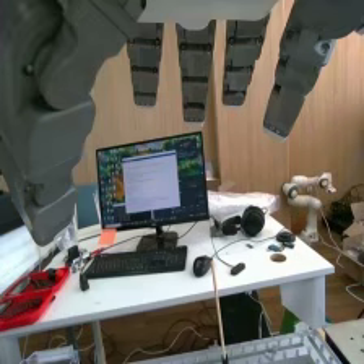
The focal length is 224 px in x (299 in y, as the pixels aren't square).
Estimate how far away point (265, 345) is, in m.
0.45
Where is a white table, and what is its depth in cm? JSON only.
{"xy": [146, 291], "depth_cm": 79.5}
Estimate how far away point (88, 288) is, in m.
0.86
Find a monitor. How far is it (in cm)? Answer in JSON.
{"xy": [153, 182], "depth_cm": 108.1}
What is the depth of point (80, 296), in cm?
82.0
